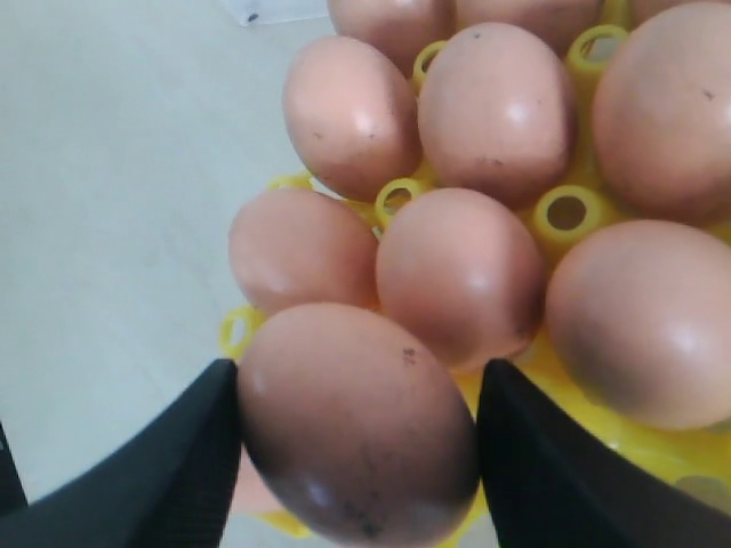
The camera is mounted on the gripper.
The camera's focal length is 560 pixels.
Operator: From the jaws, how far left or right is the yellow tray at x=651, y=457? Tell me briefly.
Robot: Looks like 6.6 cm to the right.
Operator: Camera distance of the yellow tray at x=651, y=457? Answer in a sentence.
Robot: The yellow tray at x=651, y=457 sits about 13.0 cm away.
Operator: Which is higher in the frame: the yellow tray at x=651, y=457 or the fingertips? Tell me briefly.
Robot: The fingertips are higher in the frame.
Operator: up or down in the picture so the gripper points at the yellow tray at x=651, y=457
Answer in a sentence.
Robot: Head down to aim at the yellow tray at x=651, y=457.
